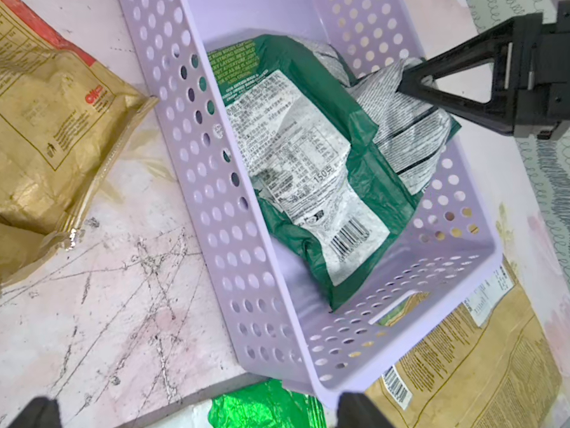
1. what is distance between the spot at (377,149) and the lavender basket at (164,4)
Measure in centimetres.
19.4 centimetres
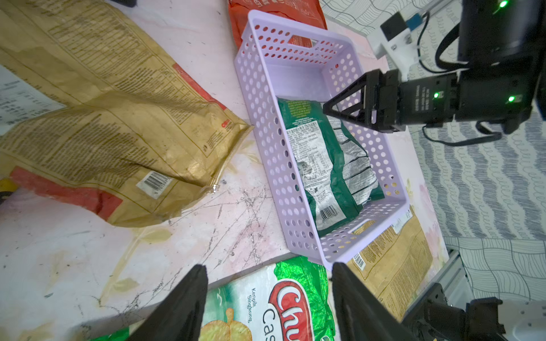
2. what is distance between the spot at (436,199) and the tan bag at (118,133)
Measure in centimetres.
88.5 centimetres
